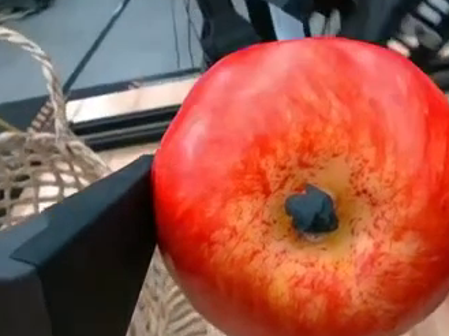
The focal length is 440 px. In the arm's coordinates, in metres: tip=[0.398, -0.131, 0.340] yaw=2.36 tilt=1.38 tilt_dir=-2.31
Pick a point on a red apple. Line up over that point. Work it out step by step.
Red apple: pixel (317, 168)
Going straight down, the gripper lands at: (314, 181)
Offset right in the picture ~ 0.002 m
Offset up in the picture ~ -0.019 m (as if seen from straight overhead; perspective puts the point's pixel above the landing spot)
Picture right, in the arm's axes = (cos(yaw), sin(yaw)) = (cos(2.36), sin(2.36)) = (-0.710, 0.704)
Picture up, in the arm's axes = (-sin(yaw), cos(yaw)) = (-0.704, -0.710)
Move = offset right * picture right + offset up * picture up = 0.002 * (-0.710, 0.704) + (-0.019) * (-0.704, -0.710) = (0.012, 0.015) m
New position = tip + move = (0.398, -0.131) + (0.012, 0.015) = (0.410, -0.116) m
Length of the move = sqrt(0.012**2 + 0.015**2) = 0.019 m
Lined up before moving (within 0.02 m)? 0.019 < 0.02, so yes
